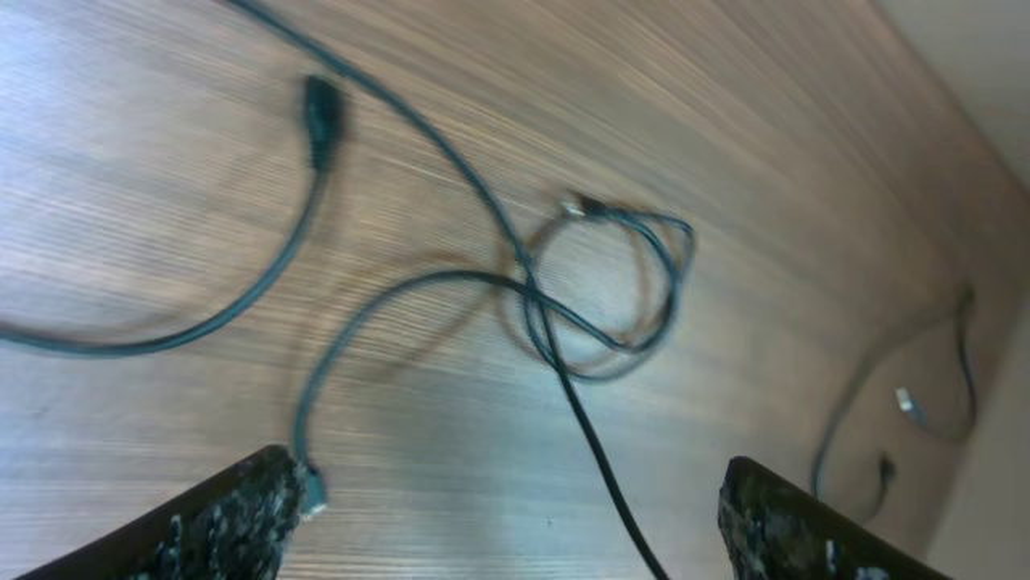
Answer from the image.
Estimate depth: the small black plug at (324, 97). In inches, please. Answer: Close to 9.8 in.
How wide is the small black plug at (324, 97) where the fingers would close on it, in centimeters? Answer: 1.9 cm or so.
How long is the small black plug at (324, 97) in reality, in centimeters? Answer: 4.3 cm, roughly.
